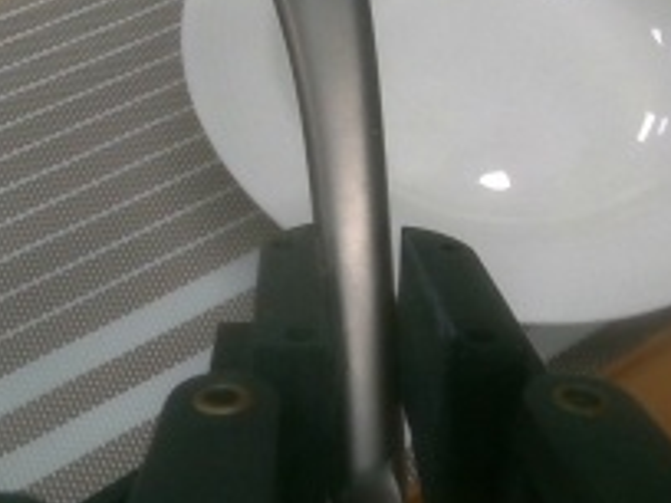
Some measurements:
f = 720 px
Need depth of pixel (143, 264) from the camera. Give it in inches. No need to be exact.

Around 9 in.

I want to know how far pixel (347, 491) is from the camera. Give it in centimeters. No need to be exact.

Around 9 cm.

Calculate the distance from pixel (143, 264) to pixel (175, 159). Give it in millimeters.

Around 41 mm.

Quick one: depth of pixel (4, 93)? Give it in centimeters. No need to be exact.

Around 25 cm.

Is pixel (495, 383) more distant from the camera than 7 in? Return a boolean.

False

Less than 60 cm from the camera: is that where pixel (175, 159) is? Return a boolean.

True

